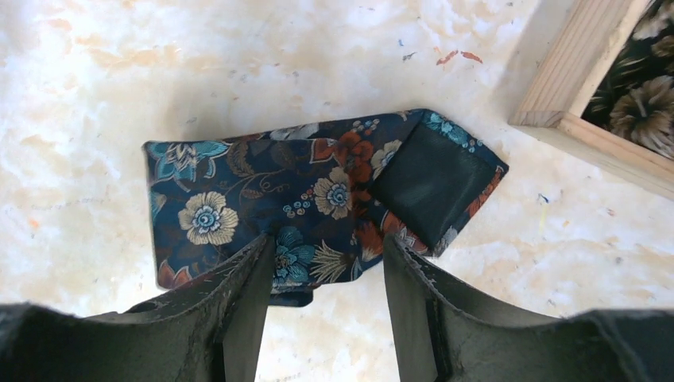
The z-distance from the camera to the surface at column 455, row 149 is 17 centimeters.
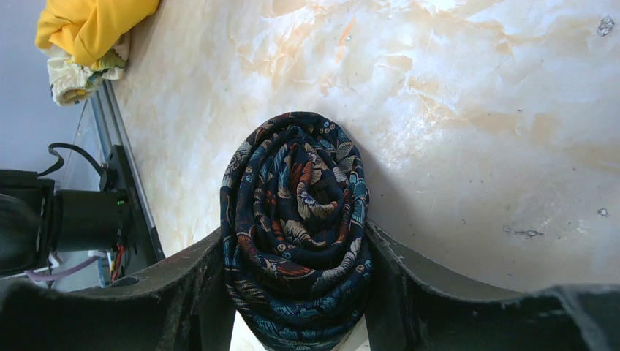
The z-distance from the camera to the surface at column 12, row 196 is 26 centimeters.
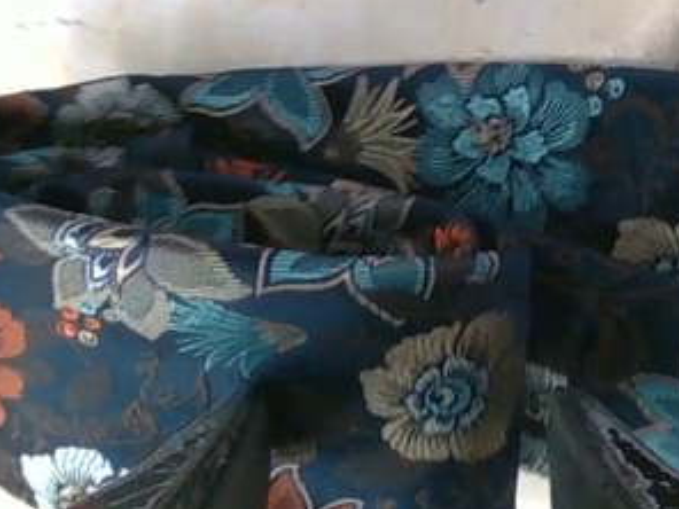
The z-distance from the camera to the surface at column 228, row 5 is 18 centimeters.
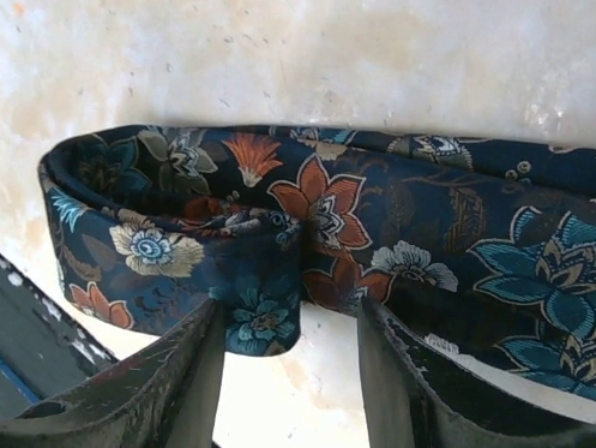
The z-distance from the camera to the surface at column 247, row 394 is 20 centimeters.
